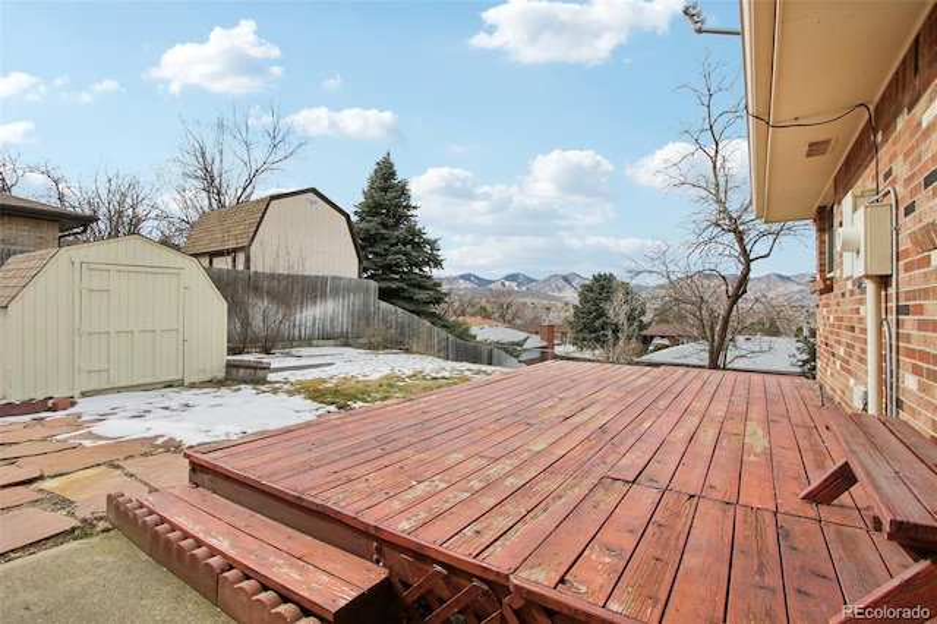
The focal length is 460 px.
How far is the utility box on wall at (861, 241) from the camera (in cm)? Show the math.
Endpoints: (851, 193), (851, 278)
Real size ~ 40.8 cm
Apparent size = 278 - 193 = 85 px
Depth = focal length * real size / apparent size = 460 * 40.8 / 85 = 220.8 cm
